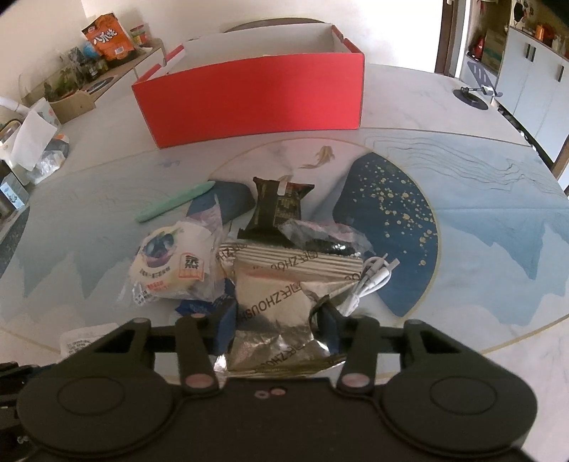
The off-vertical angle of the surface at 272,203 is 82°.
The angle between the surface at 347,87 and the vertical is 3°.
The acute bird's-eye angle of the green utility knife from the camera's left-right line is 26°.
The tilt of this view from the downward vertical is 36°.
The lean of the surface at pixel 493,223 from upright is 90°.
